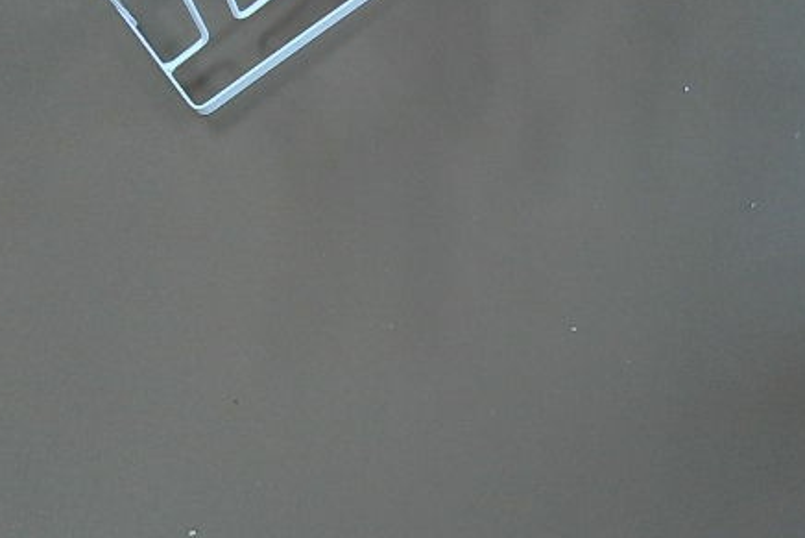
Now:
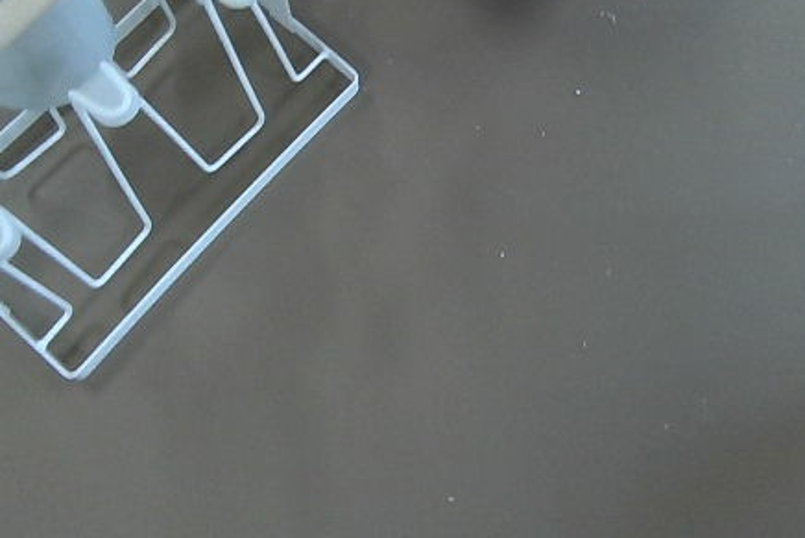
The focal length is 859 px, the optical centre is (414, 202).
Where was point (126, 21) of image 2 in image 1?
out of view
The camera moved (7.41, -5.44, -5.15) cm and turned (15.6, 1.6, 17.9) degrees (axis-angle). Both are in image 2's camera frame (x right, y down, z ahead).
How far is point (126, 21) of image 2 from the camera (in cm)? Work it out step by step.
Match in image 1: out of view, so can't triangulate
Estimated depth ~ 55.1 cm
